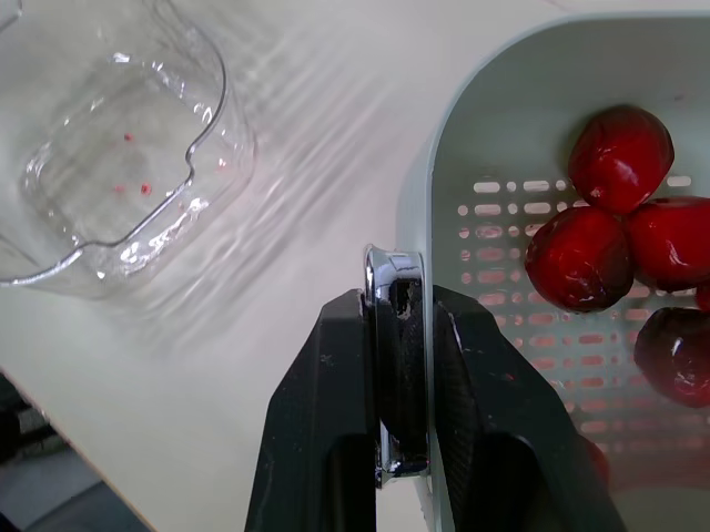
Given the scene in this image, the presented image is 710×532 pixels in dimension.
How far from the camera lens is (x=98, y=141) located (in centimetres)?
27.3

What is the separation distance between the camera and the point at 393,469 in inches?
2.94

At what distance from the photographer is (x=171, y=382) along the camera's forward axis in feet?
0.781

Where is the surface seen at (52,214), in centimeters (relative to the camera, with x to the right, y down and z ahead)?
(-18.5, -3.2, 26.3)

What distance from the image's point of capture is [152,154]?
26.8cm

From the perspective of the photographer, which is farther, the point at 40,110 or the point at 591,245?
the point at 40,110

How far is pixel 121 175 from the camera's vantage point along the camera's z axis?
0.266 metres

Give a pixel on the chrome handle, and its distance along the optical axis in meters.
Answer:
(395, 365), 0.078 meters

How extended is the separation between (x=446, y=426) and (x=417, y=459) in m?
0.010

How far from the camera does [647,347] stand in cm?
13.6

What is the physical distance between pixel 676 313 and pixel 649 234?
0.098ft

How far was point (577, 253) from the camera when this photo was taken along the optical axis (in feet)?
0.401

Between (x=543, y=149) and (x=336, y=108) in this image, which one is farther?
(x=336, y=108)

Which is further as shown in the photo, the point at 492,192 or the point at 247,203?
the point at 247,203

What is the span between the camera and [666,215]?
126 mm

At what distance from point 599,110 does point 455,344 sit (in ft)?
0.324

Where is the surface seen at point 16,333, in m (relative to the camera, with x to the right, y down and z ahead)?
(-0.196, 0.038, 0.249)

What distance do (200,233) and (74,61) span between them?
5.57 inches
